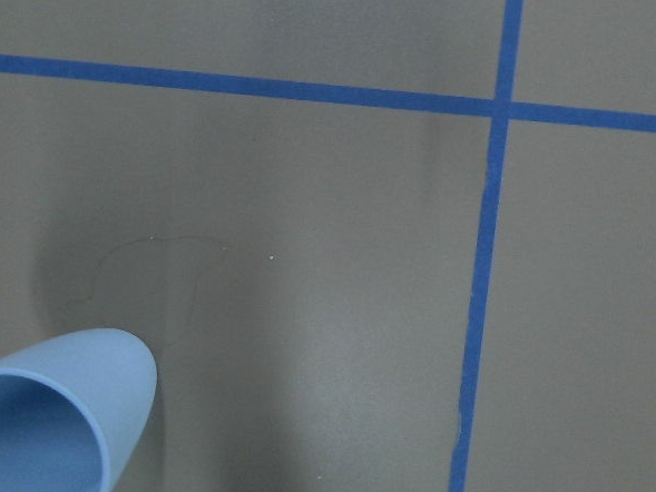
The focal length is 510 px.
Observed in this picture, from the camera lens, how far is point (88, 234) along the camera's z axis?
30.2 cm

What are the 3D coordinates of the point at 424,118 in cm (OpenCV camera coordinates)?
(5.6, -7.4, 30.0)

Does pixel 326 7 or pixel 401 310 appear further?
pixel 401 310

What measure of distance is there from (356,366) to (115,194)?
0.586 ft

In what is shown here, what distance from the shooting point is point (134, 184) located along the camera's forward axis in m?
0.299

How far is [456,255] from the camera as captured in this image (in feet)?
1.023

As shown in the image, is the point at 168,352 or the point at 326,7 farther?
the point at 168,352

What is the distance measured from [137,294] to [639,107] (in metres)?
0.318

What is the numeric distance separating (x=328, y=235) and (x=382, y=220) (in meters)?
0.034

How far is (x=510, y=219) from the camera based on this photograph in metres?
0.310

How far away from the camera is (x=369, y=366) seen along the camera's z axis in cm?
31.9

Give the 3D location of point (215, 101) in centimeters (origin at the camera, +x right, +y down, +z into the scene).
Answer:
(-6.5, -8.3, 29.5)

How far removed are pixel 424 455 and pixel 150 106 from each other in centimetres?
27.2

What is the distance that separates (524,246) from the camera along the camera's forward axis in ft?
1.024

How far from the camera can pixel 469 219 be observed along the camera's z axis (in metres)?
0.309

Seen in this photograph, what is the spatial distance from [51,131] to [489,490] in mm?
348

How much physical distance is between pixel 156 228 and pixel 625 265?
28.4 cm

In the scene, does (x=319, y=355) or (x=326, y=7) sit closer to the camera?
(x=326, y=7)

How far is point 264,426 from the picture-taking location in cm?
32.2

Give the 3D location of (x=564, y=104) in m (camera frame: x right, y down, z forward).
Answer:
(0.138, -0.083, 0.302)

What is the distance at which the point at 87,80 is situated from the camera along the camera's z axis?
0.953ft
